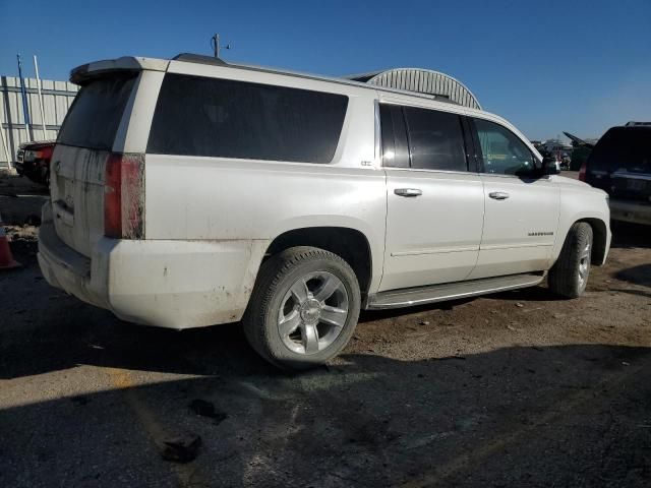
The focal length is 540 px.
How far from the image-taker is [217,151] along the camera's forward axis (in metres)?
3.23

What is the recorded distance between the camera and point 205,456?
8.87 ft

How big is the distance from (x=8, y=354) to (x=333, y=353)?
2.31 meters

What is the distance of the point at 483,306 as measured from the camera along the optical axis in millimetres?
5523

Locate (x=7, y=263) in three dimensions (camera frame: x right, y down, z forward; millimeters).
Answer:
(-3589, 224, 6098)

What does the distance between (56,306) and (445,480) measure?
12.6 ft

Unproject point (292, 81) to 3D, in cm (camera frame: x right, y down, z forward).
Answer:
(-22, -110, 367)

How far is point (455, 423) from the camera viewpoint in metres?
3.12

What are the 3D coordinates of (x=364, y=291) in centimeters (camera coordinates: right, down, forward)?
(30, 36, 409)

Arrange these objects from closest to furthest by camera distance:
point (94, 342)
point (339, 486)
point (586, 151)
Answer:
point (339, 486) → point (94, 342) → point (586, 151)

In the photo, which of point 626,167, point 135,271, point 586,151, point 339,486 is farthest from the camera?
point 586,151

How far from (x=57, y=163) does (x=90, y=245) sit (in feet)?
3.16

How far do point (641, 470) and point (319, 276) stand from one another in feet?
6.87

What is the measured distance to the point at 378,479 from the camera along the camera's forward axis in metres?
2.56

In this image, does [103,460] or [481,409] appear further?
[481,409]

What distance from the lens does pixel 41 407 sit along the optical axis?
10.3 ft

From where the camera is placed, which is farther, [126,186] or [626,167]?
[626,167]

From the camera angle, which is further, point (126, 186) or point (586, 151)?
point (586, 151)

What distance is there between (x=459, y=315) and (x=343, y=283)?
1.87 metres

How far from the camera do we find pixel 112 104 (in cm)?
335

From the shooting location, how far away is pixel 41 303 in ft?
16.3

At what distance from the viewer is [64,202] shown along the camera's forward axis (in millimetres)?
3682

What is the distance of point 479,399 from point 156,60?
2.86m
